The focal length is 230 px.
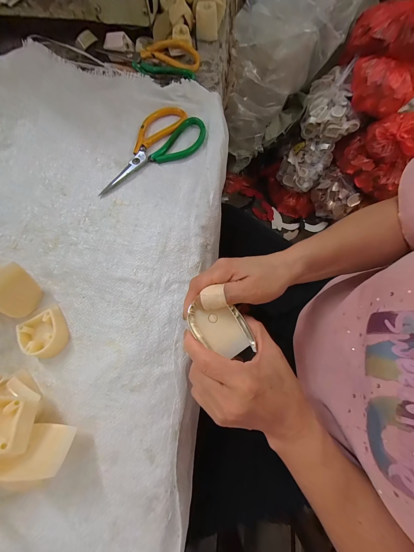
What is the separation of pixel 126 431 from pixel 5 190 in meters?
0.39

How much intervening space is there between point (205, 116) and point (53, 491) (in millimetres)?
530

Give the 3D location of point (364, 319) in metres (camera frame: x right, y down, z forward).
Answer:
(0.163, 0.045, 0.238)

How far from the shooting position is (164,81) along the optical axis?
1.363ft

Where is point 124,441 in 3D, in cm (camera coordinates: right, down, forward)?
(-9.1, 18.2, 25.4)

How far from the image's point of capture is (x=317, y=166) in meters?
0.96

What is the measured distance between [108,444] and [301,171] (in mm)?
1064

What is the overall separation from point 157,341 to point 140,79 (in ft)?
1.42

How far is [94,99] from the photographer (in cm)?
39.6

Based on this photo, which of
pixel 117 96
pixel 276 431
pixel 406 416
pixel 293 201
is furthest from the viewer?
pixel 293 201

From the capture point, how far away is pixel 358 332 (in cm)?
24.0

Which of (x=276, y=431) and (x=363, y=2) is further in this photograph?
(x=363, y=2)

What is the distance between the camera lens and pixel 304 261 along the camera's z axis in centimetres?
24.0

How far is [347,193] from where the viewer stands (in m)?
0.94

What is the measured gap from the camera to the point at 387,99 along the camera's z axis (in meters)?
0.76

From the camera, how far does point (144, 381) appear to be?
270 millimetres

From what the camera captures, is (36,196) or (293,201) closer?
(36,196)

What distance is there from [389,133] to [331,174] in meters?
0.22

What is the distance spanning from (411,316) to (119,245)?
328 millimetres

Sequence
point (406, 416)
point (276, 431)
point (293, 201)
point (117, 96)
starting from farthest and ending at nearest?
point (293, 201) > point (117, 96) > point (276, 431) > point (406, 416)

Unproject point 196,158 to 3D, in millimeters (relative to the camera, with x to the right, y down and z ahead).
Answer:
(-16, -184, 361)

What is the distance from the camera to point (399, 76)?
2.455 ft

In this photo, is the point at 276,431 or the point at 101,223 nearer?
the point at 276,431
